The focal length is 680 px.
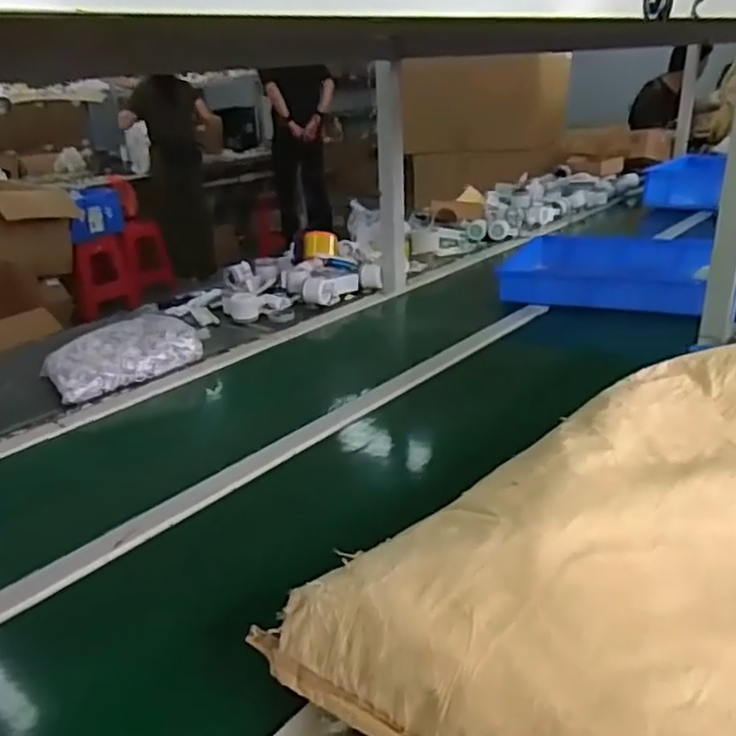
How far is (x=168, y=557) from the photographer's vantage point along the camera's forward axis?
2.363ft

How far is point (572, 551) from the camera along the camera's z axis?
45.7cm

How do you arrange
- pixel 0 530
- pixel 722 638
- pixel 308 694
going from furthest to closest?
pixel 0 530, pixel 308 694, pixel 722 638

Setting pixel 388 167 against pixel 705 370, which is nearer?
pixel 705 370

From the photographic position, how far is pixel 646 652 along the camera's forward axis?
0.385 metres

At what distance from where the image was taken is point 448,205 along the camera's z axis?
2.042 metres

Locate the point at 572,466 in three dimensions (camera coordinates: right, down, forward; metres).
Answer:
(0.164, 0.080, 0.559)

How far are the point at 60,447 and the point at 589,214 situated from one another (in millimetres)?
1777

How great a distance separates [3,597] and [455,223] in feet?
5.423

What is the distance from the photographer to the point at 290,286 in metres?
1.575

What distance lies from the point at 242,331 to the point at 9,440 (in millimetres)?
558

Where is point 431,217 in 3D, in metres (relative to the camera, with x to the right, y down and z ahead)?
(0.183, -0.441, 2.049)

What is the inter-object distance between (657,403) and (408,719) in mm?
430

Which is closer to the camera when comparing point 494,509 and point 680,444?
point 494,509

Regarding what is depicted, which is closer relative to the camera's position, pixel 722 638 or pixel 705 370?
pixel 722 638

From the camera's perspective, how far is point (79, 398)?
1.081 m

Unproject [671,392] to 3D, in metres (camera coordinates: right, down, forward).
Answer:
(0.315, 0.027, 0.735)

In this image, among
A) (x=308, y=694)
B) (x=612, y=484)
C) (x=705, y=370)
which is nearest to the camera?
(x=308, y=694)

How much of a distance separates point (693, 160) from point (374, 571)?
2250mm

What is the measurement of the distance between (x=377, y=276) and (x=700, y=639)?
1266 millimetres

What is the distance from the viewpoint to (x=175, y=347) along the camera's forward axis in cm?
117.7

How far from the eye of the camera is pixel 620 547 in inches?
18.21

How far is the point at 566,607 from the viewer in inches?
16.37
